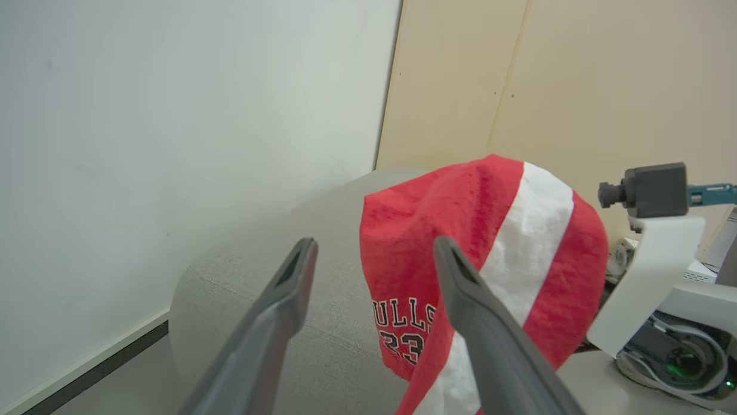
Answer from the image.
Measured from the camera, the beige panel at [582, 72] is 52.5 in away.
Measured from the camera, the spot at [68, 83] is 16.8 in away.
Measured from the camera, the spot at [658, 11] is 46.5 in away.
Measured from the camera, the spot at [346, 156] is 54.6 in away.
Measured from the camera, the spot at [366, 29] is 49.1 in away.
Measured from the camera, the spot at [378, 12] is 51.5 in away.
